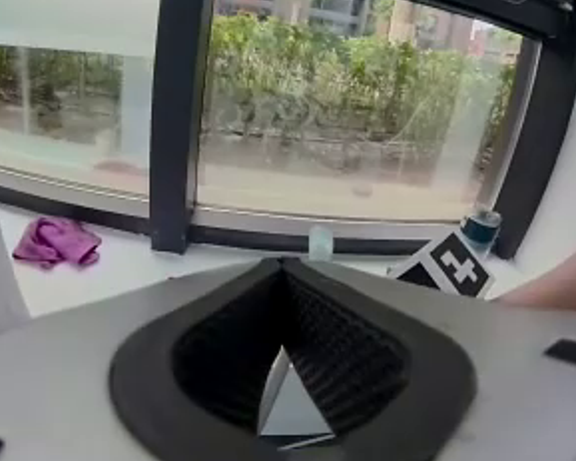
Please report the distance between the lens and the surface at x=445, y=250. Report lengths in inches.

about 10.1 inches

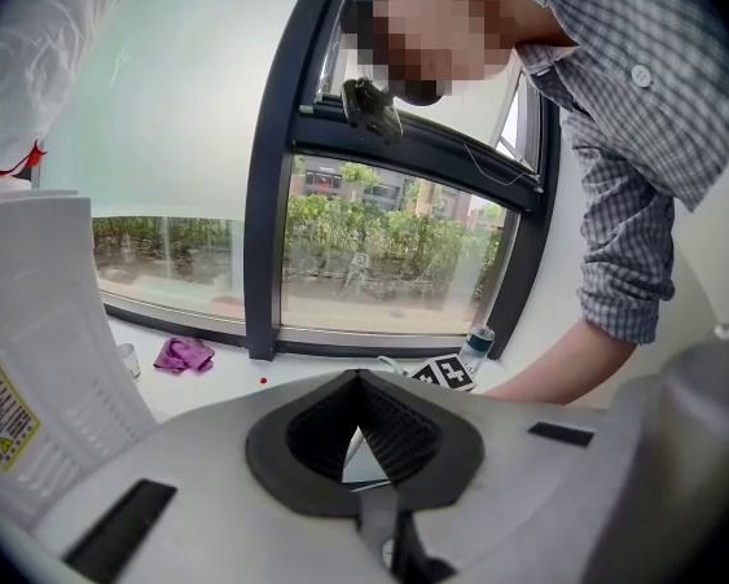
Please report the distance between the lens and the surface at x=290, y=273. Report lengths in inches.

about 23.7 inches

